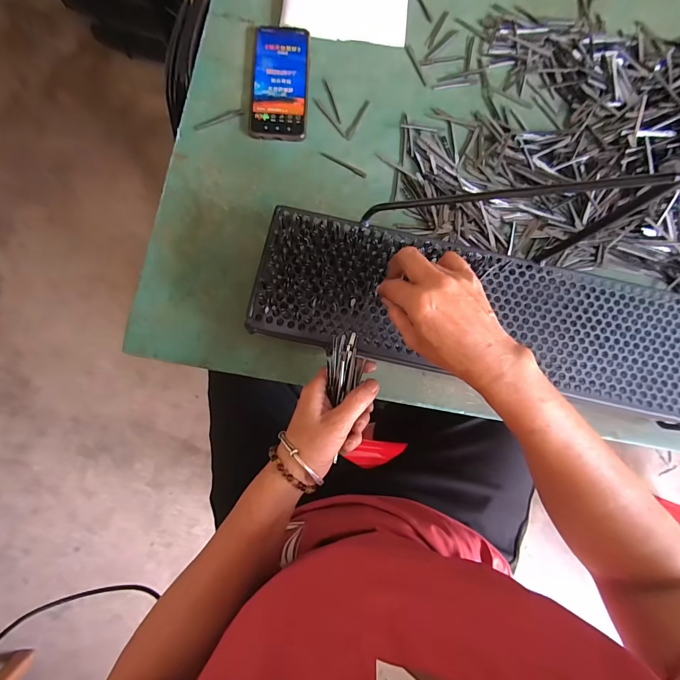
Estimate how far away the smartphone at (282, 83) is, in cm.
47.1
